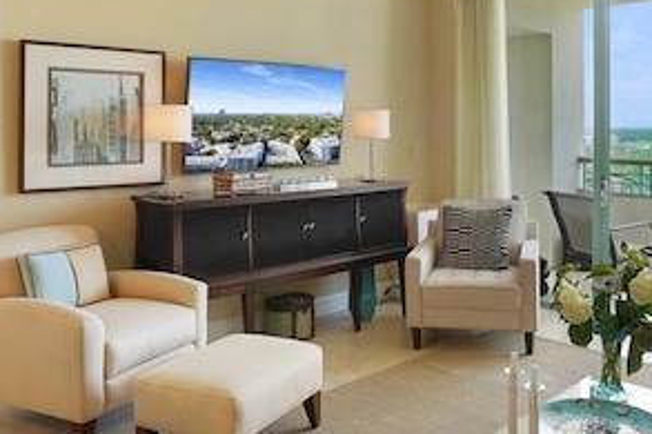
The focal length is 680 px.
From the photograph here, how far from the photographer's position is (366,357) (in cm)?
411

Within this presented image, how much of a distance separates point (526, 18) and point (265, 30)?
6.75 ft

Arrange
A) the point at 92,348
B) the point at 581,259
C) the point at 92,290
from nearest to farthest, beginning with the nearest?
the point at 92,348, the point at 92,290, the point at 581,259

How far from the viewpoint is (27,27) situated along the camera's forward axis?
375 cm

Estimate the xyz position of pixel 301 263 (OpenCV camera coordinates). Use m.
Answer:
(-0.13, 0.28, 4.40)

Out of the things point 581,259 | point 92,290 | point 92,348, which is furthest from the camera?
point 581,259

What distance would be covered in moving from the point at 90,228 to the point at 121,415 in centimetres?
100

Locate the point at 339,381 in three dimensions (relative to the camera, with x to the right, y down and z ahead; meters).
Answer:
(0.10, 0.85, 3.76)

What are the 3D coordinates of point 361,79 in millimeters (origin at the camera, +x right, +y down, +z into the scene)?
(291, -1083, 5212)

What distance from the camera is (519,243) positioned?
14.2 feet

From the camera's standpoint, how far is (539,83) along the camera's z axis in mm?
5053

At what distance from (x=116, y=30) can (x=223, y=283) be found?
5.21 ft

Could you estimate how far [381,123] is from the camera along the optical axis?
4.82 m

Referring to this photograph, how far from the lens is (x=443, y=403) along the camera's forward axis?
3.35 meters

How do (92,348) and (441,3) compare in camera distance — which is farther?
(441,3)

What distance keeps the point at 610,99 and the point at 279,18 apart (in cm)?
241

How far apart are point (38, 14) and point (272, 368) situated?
7.63 feet

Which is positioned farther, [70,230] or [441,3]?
[441,3]

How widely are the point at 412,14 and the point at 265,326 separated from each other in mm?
2754

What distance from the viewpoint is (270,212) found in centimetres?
424

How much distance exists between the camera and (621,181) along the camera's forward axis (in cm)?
451

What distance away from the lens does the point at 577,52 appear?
4678mm

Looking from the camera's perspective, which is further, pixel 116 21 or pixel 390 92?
pixel 390 92
